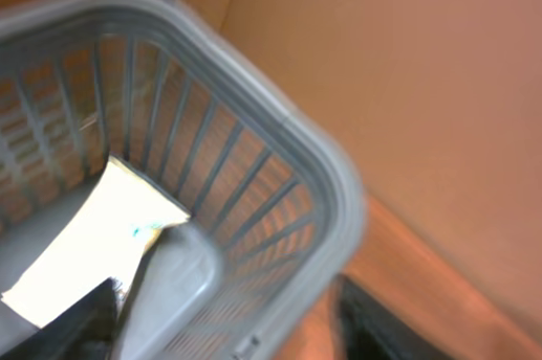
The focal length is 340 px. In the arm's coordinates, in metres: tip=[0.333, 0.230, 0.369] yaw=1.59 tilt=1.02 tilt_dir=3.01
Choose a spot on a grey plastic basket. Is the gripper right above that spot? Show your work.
Grey plastic basket: pixel (89, 73)
Going straight down, the gripper lands at: (153, 354)
Offset right in the picture ≈ -0.104 m
Offset up in the picture ≈ 0.245 m
Picture right, in the arm's axes = (cos(yaw), sin(yaw)) = (cos(1.59), sin(1.59)) = (-0.019, 1.000)
Picture up, in the arm's axes = (-sin(yaw), cos(yaw)) = (-1.000, -0.019)
Move = offset right × picture right + offset up × picture up = -0.104 × (-0.019, 1.000) + 0.245 × (-1.000, -0.019) = (-0.243, -0.109) m
Target = tip + move = (0.333, 0.230) + (-0.243, -0.109) = (0.090, 0.121) m
Distance to move = √((-0.243)² + (-0.109)²) = 0.266 m
Lined up (within 0.02 m)? 0.266 ≥ 0.02, so no
